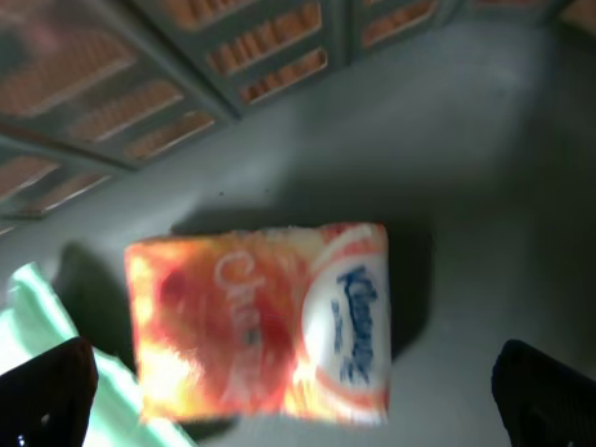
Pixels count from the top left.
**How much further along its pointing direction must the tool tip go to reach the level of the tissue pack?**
17 millimeters

